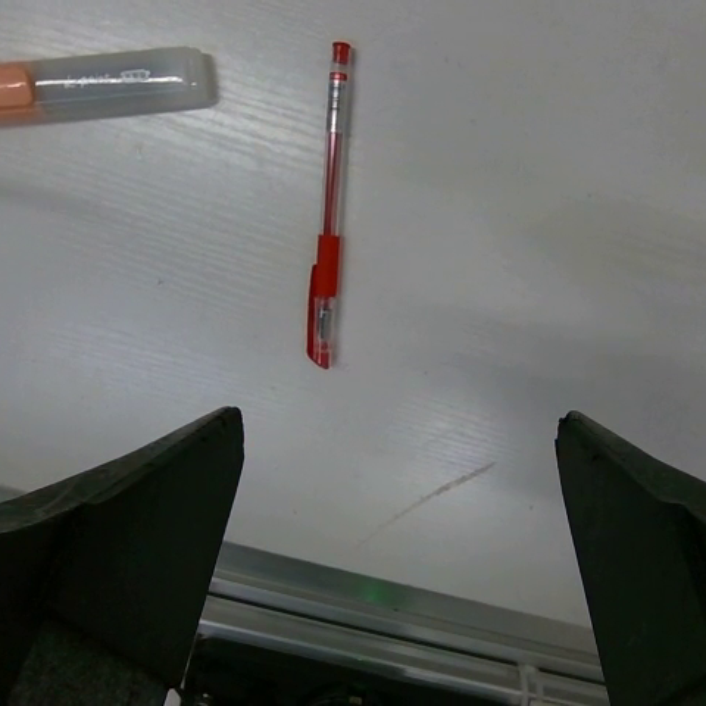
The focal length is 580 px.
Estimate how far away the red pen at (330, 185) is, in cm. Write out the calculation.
Physical span ≈ 14.7 cm
Edges: (318, 363), (341, 42)
Span in pixels = √((341 - 318)² + (363 - 42)²) = 322 px
Depth = focal length · physical span / span in pixels = 580 · 14.7 / 322 = 26.5 cm
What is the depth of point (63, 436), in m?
0.308
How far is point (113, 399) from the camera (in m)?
0.302
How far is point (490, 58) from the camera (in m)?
0.256
